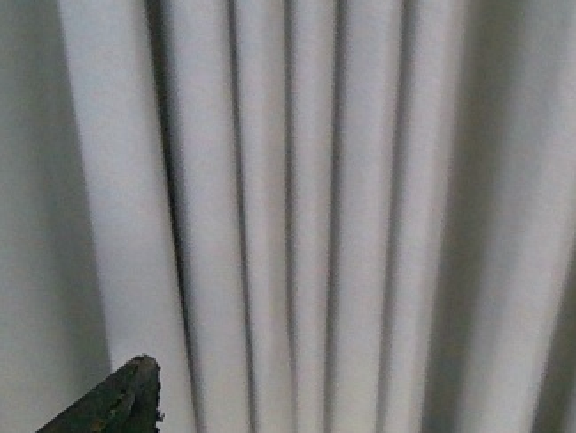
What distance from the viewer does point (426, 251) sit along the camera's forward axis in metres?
0.414

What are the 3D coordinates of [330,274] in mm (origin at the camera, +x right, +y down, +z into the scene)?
(27, 35, 433)

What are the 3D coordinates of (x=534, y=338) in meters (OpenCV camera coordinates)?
(0.164, 0.081, 0.452)

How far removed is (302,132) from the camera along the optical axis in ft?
1.244

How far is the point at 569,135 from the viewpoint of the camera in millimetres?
380

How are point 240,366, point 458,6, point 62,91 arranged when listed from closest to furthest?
point 458,6, point 62,91, point 240,366

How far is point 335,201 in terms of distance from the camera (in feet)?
1.334

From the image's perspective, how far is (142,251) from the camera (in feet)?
1.373

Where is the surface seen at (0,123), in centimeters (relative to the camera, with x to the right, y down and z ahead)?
(-15.3, -5.0, 40.4)

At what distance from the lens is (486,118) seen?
1.353 feet

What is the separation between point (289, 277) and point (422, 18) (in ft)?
0.571

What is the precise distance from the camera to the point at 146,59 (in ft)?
1.184

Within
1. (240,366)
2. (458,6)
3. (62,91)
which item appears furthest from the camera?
(240,366)

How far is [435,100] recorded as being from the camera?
36.4 cm

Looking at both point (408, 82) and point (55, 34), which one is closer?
point (408, 82)

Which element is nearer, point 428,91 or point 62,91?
point 428,91

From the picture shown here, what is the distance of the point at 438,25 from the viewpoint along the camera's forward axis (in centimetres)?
34.5

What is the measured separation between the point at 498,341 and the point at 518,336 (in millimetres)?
15

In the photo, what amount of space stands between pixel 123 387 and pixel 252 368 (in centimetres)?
38.4

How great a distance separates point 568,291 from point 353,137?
0.228m

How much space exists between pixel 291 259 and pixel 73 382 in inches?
7.58

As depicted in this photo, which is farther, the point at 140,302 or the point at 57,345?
the point at 57,345

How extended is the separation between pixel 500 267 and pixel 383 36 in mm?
181
